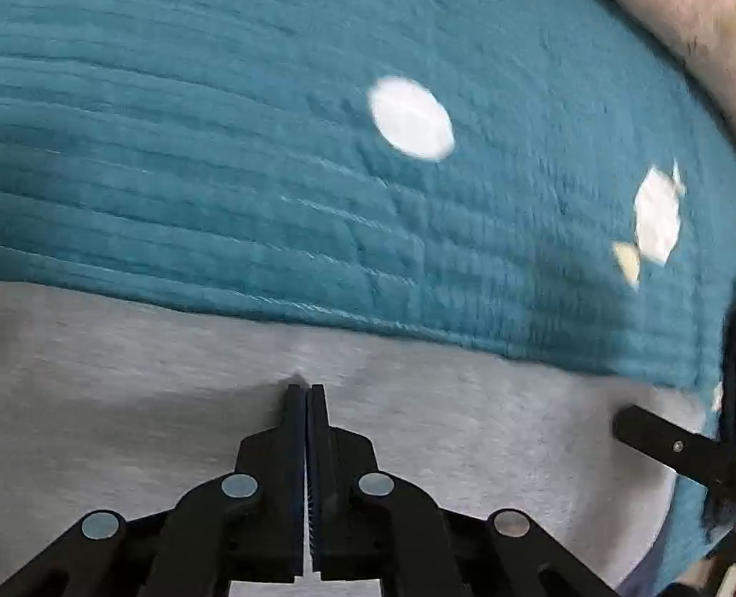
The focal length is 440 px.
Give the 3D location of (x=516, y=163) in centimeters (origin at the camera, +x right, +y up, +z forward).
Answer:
(7.3, 6.4, 20.0)

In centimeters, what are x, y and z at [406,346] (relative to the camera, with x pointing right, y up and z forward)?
(1.4, -1.7, 15.4)

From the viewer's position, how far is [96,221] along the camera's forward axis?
0.12 meters

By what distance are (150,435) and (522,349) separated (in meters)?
0.15

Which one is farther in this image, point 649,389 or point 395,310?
point 649,389

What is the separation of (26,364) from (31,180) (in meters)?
0.06

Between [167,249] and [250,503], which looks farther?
[167,249]

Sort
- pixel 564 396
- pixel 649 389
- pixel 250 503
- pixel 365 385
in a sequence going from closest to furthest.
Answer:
1. pixel 250 503
2. pixel 365 385
3. pixel 564 396
4. pixel 649 389

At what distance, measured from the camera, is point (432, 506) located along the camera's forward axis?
0.07 meters

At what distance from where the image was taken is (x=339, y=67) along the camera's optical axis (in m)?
0.16

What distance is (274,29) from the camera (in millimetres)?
149

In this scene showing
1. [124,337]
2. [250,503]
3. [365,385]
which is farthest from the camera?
[365,385]

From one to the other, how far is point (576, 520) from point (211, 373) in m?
0.20

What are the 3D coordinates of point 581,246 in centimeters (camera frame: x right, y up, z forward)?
(11.6, 2.7, 21.9)

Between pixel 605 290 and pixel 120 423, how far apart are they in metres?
0.24

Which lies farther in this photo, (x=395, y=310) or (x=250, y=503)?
(x=395, y=310)

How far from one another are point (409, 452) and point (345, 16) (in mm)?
177

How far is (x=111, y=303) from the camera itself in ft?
0.38

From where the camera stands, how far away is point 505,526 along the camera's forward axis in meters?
0.07

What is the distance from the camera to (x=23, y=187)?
0.10 m

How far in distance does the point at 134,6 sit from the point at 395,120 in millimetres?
114

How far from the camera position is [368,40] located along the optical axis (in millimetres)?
168

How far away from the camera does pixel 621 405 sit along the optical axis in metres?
0.22
